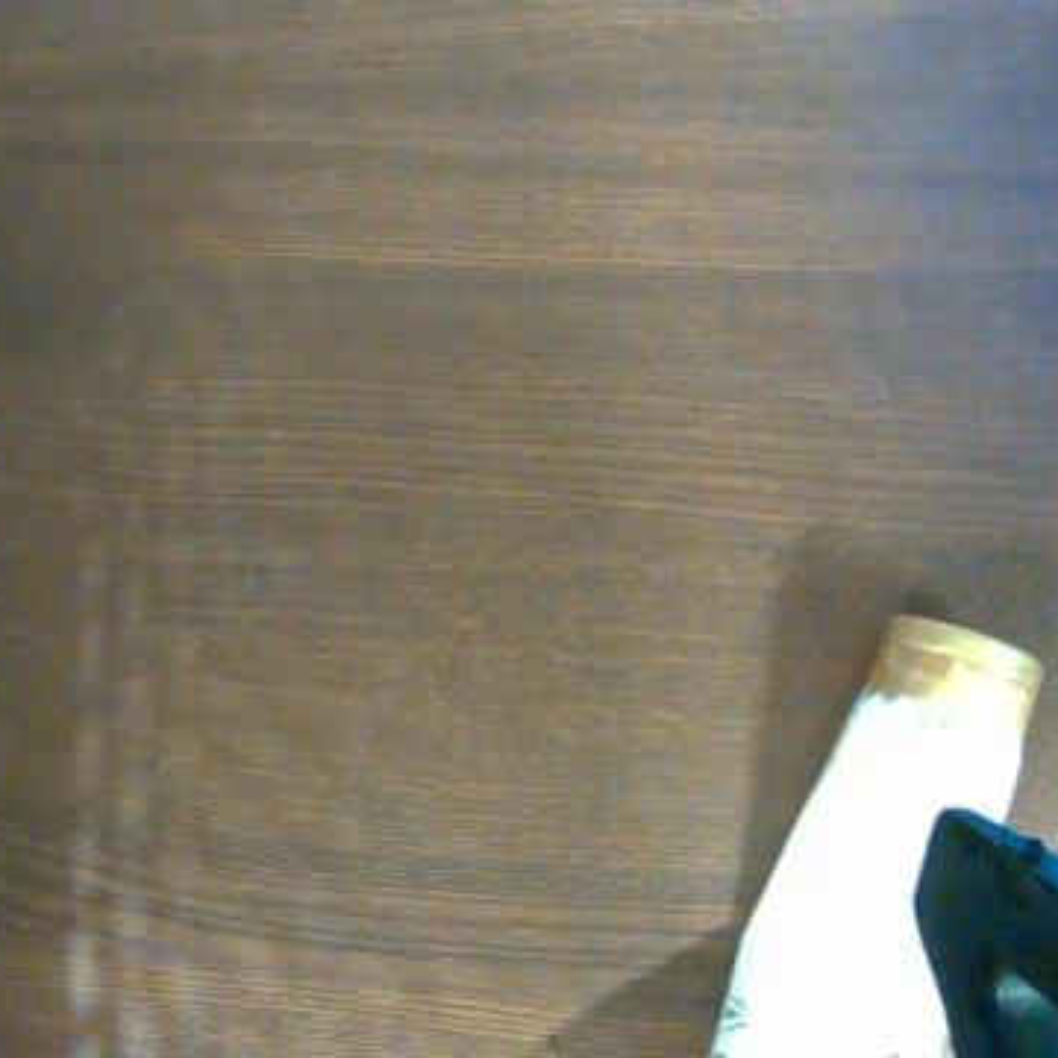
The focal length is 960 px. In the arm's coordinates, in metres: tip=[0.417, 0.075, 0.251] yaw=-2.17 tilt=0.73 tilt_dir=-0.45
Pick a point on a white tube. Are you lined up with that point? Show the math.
White tube: pixel (836, 985)
Going straight down, the gripper lands at: (541, 813)
Offset right in the image ≈ 0.093 m
Offset up in the image ≈ -0.051 m
Image right, in the arm's axes = (cos(yaw), sin(yaw)) = (cos(-2.17), sin(-2.17)) = (-0.564, -0.826)
Image up, in the arm's axes = (-sin(yaw), cos(yaw)) = (0.826, -0.564)
Move = offset right × image right + offset up × image up = 0.093 × (-0.564, -0.826) + (-0.051) × (0.826, -0.564) = (-0.095, -0.048) m
New position = tip + move = (0.417, 0.075) + (-0.095, -0.048) = (0.322, 0.027) m
Distance to move = √((-0.095)² + (-0.048)²) = 0.106 m
Lined up (within 0.02 m)? 0.106 ≥ 0.02, so no
